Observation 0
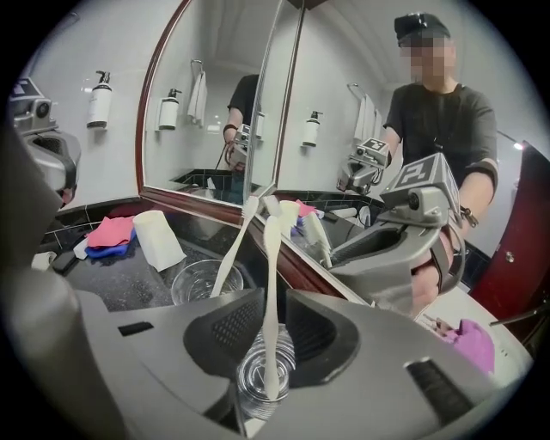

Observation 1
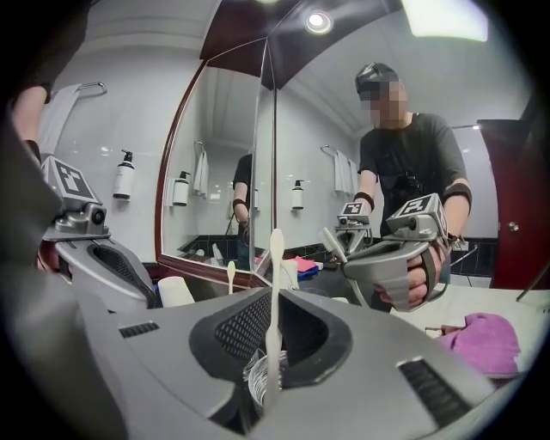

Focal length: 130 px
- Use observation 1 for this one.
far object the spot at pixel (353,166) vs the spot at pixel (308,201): the spot at pixel (353,166)
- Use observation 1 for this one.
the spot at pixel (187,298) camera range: 9.8in
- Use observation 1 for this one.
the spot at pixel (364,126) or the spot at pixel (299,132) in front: the spot at pixel (299,132)
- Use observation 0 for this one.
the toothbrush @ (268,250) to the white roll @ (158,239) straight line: 9.2in
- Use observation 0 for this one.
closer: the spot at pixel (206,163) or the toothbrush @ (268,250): the toothbrush @ (268,250)
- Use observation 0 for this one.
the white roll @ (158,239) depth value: 7.7in
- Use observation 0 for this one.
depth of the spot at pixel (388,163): 10.6in
